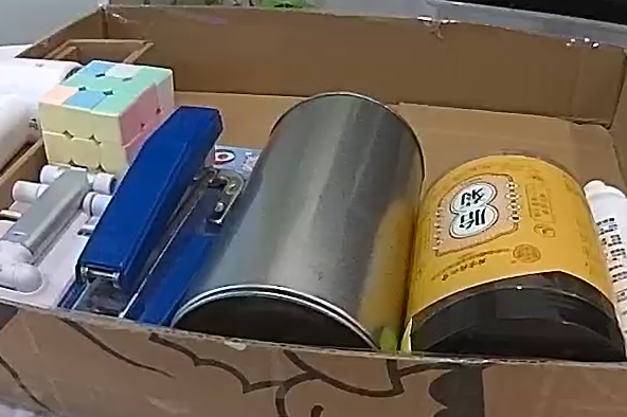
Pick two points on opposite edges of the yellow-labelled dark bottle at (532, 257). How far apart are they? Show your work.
True size ≈ 7.4 cm
Opposite edges: (413, 252), (603, 260)
Size in pixels = sqrt((603 - 413)^2 + (260 - 252)^2) = 190 px
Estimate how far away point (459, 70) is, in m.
0.504
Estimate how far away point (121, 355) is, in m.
0.221
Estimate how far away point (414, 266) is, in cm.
26.2
